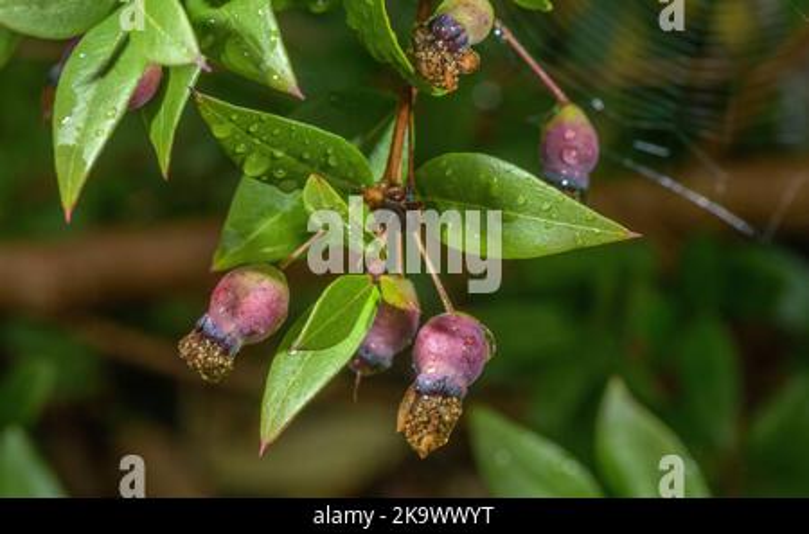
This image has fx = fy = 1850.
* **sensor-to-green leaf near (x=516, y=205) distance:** 191 mm
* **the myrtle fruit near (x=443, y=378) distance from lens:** 187 mm
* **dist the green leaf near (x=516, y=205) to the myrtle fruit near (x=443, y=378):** 19 mm
